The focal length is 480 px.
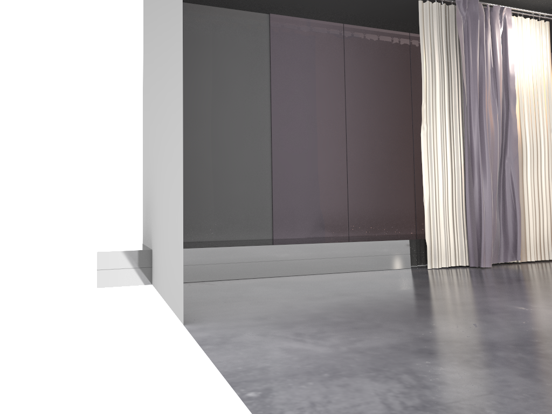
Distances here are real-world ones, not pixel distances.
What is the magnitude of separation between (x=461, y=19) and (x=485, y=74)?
63 cm

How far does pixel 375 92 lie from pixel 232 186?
7.48 ft

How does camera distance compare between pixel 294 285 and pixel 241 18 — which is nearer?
pixel 294 285

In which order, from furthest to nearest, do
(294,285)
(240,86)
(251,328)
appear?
1. (240,86)
2. (294,285)
3. (251,328)

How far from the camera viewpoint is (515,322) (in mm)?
2523

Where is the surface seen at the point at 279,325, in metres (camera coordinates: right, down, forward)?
(0.02, 0.75, 2.52)

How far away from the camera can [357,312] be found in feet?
9.29

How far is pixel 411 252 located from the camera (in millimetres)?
5029

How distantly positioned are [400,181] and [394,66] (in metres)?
1.52

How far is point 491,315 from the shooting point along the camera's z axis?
269 centimetres

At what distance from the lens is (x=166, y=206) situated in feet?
10.6

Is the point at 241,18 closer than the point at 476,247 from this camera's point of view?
No

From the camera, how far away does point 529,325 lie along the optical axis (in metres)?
2.45

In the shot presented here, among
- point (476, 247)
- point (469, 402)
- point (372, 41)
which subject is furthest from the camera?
point (372, 41)

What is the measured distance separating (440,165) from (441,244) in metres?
0.83

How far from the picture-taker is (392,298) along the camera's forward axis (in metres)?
3.25

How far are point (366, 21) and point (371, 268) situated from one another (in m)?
3.14

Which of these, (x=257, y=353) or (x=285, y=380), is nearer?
(x=285, y=380)

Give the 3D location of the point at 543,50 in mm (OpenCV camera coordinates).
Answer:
(3178, -1573, 5670)

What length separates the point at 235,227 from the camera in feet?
17.9

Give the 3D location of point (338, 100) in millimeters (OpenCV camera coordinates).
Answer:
(781, -1040, 5989)

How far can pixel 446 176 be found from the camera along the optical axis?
506 cm

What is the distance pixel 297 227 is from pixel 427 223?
1512 millimetres
